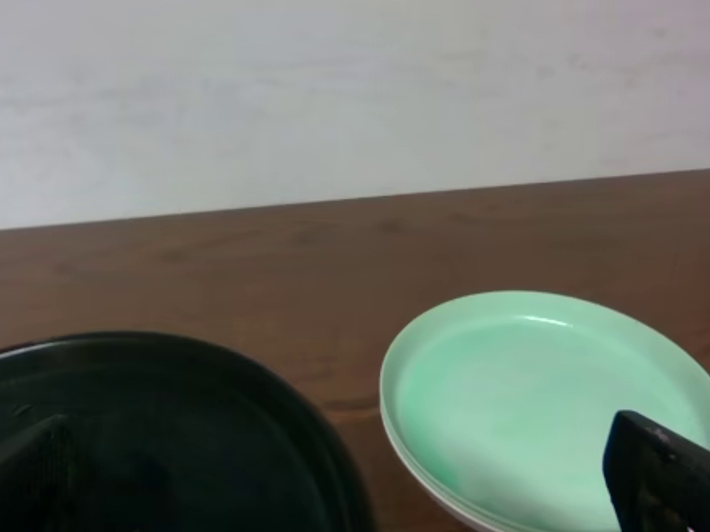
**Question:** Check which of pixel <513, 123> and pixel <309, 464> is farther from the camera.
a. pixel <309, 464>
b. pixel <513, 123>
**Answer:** b. pixel <513, 123>

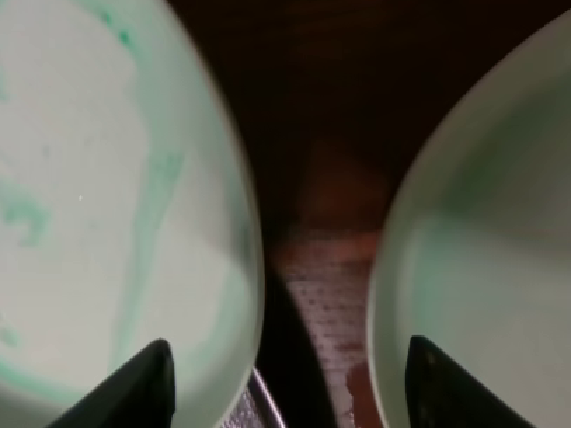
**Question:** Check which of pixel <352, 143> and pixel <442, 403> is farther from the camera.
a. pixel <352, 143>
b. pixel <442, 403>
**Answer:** a. pixel <352, 143>

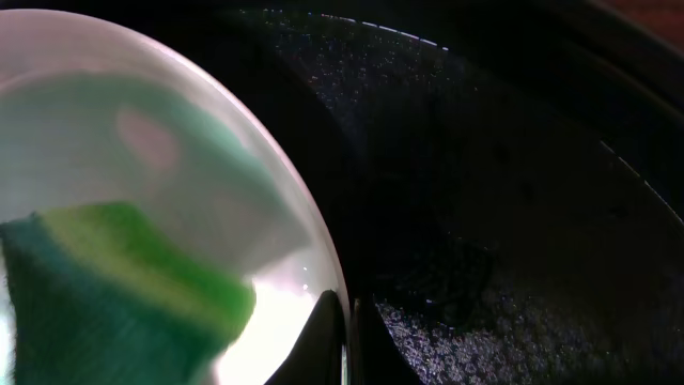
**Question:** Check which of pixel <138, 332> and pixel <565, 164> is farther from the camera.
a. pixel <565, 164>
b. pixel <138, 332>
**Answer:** b. pixel <138, 332>

